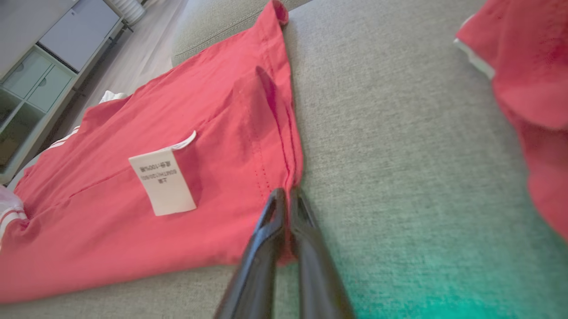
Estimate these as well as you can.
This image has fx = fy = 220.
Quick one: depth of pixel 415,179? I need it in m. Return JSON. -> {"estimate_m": 0.083}
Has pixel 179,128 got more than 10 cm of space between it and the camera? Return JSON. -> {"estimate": true}
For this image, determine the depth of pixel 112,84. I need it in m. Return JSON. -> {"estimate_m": 1.691}
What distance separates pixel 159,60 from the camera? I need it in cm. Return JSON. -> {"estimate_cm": 145.9}
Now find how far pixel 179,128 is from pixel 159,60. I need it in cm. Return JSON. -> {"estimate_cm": 168.6}
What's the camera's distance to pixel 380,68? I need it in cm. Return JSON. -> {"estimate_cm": 11.5}
